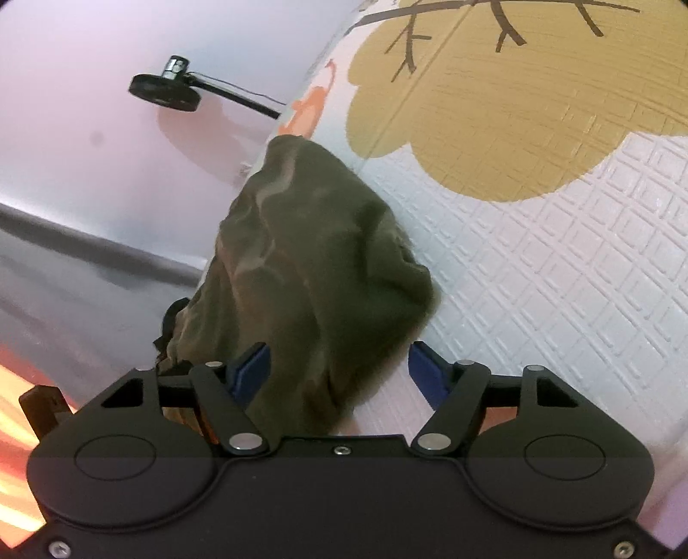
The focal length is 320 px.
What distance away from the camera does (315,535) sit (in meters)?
0.036

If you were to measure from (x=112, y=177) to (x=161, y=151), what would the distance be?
1.031ft

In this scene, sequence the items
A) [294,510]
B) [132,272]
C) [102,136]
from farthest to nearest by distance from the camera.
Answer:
[132,272]
[102,136]
[294,510]

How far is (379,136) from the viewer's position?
0.225m

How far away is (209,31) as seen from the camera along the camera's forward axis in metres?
1.013

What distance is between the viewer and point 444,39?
0.617 feet

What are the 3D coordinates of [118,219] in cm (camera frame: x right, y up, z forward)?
(-124.5, 33.3, 140.5)

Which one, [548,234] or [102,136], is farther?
[102,136]

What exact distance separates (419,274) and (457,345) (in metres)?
0.038

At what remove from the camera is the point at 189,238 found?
1.621m

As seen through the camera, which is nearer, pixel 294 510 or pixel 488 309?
pixel 294 510

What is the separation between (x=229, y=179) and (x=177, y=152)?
31.7cm

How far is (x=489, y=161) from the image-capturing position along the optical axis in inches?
5.32

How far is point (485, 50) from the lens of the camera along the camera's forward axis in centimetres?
15.0

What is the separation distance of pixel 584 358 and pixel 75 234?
199.0 cm

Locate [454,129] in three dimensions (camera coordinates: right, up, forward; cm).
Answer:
(6.1, 8.6, 16.0)

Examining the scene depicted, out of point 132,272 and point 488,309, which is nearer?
point 488,309

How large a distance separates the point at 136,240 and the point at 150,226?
0.420 ft

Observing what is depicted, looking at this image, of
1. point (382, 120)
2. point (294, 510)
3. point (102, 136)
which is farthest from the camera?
point (102, 136)

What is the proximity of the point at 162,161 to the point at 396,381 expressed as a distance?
5.380 ft

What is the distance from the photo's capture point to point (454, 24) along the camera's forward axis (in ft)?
0.597

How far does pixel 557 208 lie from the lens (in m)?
0.102

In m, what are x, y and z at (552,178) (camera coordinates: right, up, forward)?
(0.082, 0.041, 0.106)
